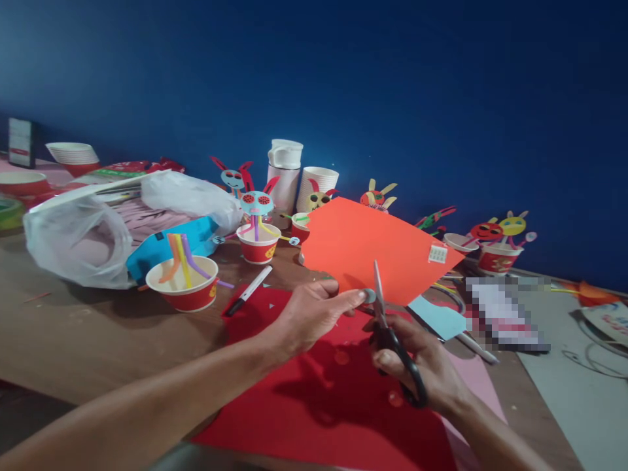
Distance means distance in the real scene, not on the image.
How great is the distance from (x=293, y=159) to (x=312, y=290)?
334 mm

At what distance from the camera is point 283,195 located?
1.489 feet

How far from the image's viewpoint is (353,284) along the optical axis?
0.226m

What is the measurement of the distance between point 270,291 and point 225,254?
13.7 cm

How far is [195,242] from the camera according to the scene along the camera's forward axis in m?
0.350

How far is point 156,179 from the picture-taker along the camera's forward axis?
1.017 ft

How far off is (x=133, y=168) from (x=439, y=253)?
0.731m

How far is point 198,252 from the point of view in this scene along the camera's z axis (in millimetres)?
359

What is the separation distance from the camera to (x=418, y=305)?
1.163ft

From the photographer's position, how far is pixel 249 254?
1.319 ft

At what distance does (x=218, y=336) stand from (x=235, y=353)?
0.117 meters

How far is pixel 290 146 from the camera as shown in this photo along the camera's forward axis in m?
0.382

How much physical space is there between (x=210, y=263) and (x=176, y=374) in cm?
15.3

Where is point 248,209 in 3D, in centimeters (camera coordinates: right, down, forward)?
(-11.1, -5.9, 35.4)

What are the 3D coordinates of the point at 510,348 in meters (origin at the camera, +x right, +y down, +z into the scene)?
(0.316, 0.241, 0.320)

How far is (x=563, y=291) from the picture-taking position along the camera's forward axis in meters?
0.443

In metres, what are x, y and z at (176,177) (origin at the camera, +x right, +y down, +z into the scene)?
(-0.215, -0.121, 0.327)
